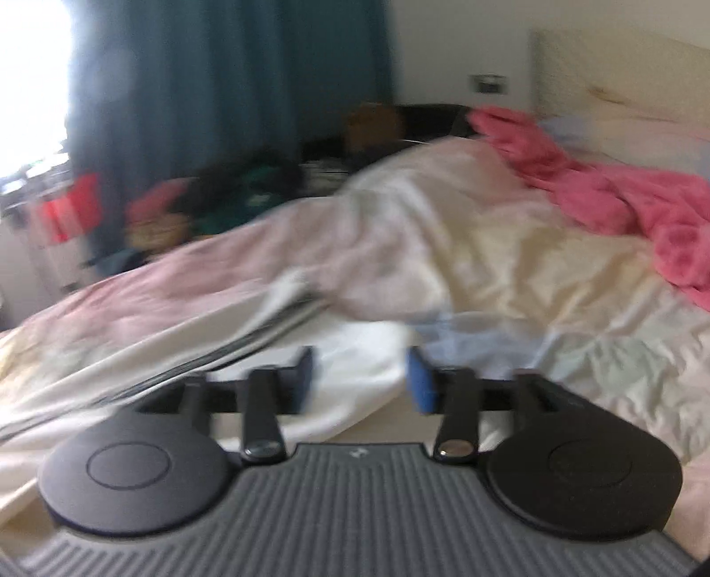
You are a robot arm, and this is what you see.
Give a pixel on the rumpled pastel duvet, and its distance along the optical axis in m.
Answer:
(510,249), 0.42 metres
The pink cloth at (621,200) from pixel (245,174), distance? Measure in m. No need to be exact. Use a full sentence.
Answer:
A string stretched from the pink cloth at (621,200) to pixel (245,174) would measure 1.15 metres.
